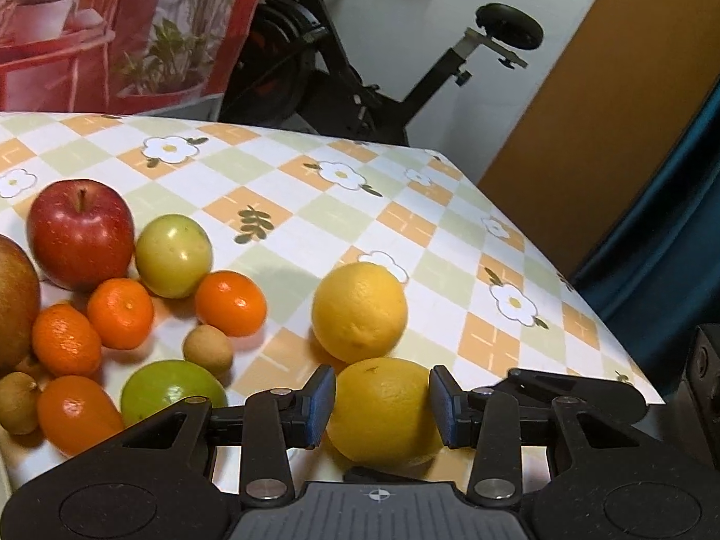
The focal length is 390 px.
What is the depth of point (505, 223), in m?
0.53
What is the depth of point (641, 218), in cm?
74.7
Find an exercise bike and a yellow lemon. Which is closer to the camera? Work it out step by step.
Exercise bike: at (276, 80), depth ≈ 121.6 cm
Yellow lemon: at (360, 308), depth ≈ 21.1 cm
Compare the depths: 21.1 < 121.6
Closer: yellow lemon
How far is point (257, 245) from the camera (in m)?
0.29
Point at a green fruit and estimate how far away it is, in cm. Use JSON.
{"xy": [158, 385], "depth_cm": 13.7}
